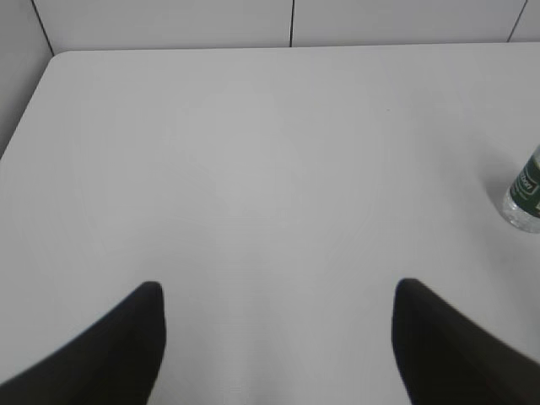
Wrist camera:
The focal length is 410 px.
**Farther one, the spot at pixel (18, 75) or the spot at pixel (204, 240)?**
spot at pixel (18, 75)

**Farther one, the spot at pixel (130, 276) or the spot at pixel (321, 48)?**
spot at pixel (321, 48)

**What depth does the camera see the spot at pixel (214, 233) at, in inches? Digits only.**
16.6

**Depth estimate for the spot at pixel (180, 246), please. Measure in inches. Digits only.**
16.1

